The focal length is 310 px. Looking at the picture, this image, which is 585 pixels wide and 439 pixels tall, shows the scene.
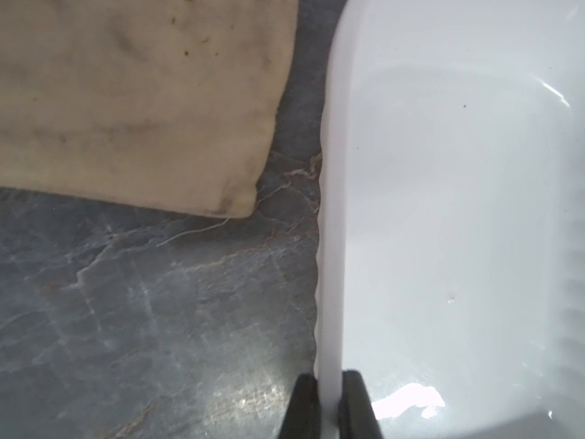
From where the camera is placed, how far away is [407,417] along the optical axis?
5.95 inches

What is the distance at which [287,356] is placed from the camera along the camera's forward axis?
0.151m

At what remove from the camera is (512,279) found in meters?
0.151

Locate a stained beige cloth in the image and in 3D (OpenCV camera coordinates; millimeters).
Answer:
(82,72), at (-76, -51, 120)

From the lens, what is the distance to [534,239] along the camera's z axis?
0.151 m

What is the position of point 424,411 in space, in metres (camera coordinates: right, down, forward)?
(0.068, 0.091, 0.152)

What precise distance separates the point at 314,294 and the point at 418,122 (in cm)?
9.0

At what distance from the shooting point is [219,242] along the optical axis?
14.0 centimetres

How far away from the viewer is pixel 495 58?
13.6 cm

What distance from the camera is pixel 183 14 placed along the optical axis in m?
0.120

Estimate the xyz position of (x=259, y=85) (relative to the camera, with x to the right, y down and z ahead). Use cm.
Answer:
(-1.3, -5.0, 12.5)

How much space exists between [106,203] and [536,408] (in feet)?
0.762

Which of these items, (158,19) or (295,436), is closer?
(295,436)

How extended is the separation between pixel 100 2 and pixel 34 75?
1.34 inches

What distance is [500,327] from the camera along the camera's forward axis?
153 millimetres

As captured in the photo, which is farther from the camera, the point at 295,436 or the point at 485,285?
the point at 485,285

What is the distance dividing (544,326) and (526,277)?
2.8cm

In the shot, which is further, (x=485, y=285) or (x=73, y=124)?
(x=485, y=285)
